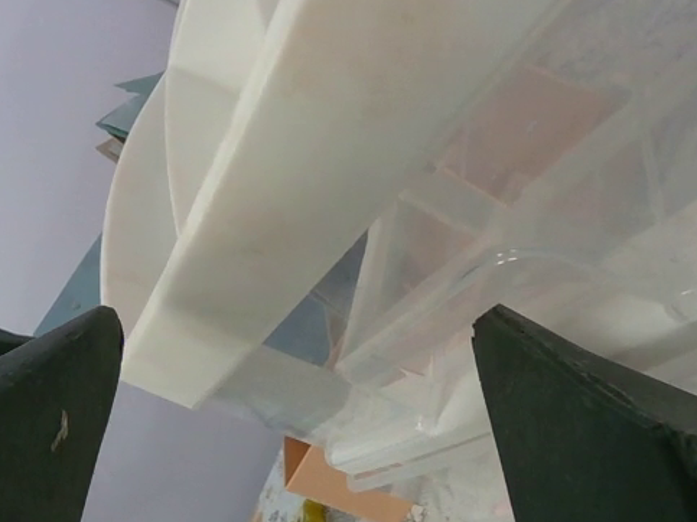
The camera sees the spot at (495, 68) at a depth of 10.5 centimetres.
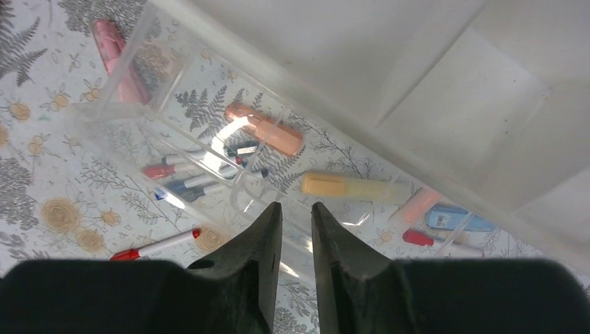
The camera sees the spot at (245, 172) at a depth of 32.8 centimetres.
